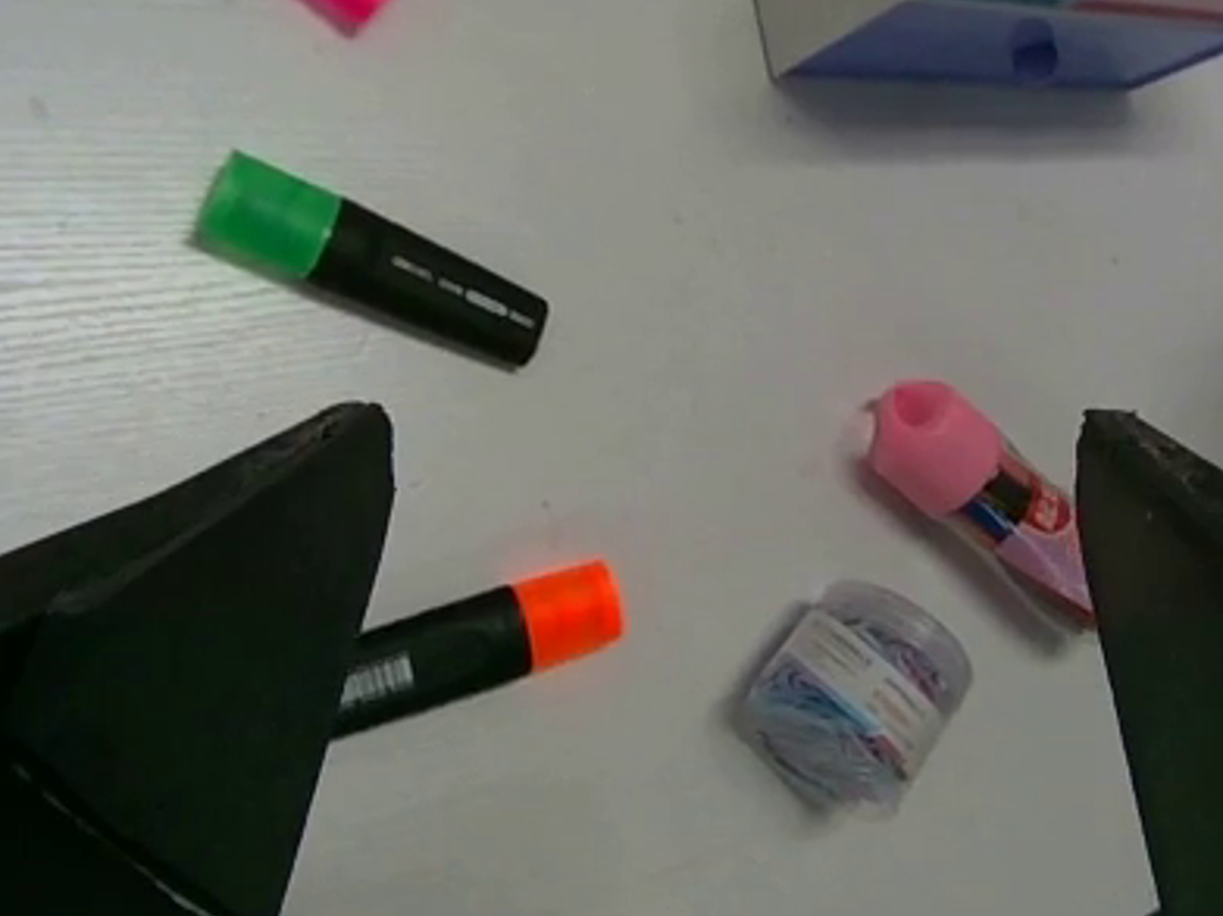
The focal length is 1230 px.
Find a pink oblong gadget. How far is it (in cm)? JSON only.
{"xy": [943, 454], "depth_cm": 44.8}
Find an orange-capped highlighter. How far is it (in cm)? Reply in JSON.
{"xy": [470, 645], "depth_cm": 35.1}
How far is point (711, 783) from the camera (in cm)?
40.3
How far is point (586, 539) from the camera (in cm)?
39.6
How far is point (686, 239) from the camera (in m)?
0.443
